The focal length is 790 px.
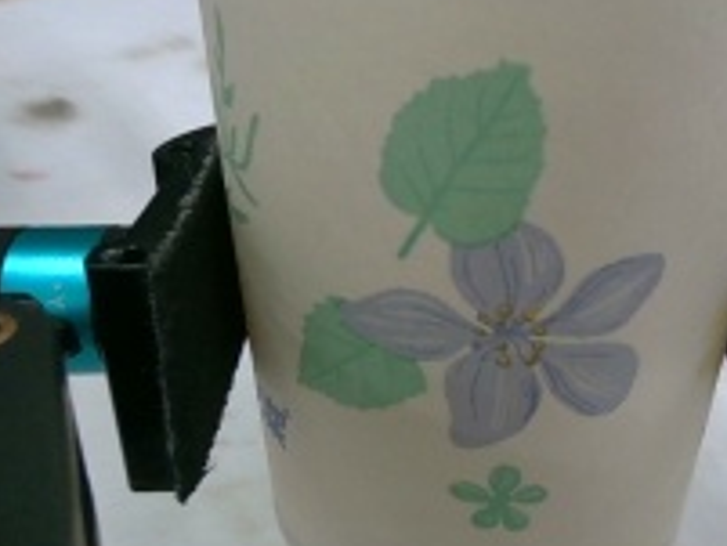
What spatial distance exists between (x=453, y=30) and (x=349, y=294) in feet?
0.093

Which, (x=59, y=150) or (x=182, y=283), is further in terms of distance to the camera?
(x=59, y=150)

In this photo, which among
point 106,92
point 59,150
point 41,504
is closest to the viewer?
point 41,504

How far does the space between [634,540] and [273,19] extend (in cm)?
7.2

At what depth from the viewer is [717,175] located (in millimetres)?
73

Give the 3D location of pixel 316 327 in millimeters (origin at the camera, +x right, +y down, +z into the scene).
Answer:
(-5, 6, 83)

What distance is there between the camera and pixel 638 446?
0.086 metres

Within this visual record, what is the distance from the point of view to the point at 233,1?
7.2cm

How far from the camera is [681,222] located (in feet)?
0.239

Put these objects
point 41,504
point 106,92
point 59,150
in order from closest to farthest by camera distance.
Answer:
1. point 41,504
2. point 59,150
3. point 106,92

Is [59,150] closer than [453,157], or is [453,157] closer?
[453,157]

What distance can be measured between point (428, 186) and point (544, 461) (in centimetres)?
3.3

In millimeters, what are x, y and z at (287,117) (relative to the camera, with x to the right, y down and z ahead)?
(-7, -14, 73)

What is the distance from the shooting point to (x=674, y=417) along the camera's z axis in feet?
0.286

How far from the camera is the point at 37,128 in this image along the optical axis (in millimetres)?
331

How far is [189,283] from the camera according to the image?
83 millimetres

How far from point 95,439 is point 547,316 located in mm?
150

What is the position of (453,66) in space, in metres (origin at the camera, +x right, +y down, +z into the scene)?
(0.008, -0.017, 0.064)

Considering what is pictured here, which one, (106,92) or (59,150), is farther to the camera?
(106,92)

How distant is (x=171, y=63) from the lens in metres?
0.377

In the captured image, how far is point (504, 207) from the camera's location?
6.9 cm

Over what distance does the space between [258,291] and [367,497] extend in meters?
0.026

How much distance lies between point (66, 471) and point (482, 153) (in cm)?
4.1
